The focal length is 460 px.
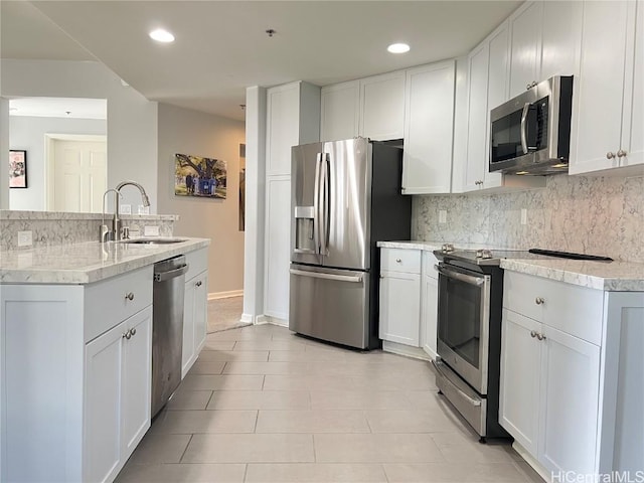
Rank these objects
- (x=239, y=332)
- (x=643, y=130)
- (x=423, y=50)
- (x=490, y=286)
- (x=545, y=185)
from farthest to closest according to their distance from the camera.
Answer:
1. (x=239, y=332)
2. (x=423, y=50)
3. (x=545, y=185)
4. (x=490, y=286)
5. (x=643, y=130)

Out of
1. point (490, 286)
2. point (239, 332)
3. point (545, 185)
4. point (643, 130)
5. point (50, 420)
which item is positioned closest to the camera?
point (50, 420)

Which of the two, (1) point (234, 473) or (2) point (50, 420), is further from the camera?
(1) point (234, 473)

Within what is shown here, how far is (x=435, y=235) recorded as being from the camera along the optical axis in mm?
4152

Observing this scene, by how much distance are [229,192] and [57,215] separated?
4129 mm

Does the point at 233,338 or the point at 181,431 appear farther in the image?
the point at 233,338

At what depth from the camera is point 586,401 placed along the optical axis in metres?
1.59

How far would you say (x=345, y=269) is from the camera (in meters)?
3.95

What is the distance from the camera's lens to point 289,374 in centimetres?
325

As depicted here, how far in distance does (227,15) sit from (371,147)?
4.84ft

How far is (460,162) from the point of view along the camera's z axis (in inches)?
145

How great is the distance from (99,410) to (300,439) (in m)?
1.07

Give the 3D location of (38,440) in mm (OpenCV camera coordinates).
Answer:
(-880, 617, 1422)

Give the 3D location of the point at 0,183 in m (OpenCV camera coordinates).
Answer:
(-3.79, -0.68, 5.40)

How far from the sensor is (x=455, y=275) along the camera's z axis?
2.63 meters

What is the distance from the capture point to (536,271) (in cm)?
191

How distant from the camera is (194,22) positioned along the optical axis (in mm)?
3133

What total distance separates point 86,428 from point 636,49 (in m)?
2.41

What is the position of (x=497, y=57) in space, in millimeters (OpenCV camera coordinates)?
(1172, -1225, 3055)

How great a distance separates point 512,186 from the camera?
294cm

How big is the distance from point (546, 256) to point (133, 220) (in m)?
2.95

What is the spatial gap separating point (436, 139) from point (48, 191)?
6.14m
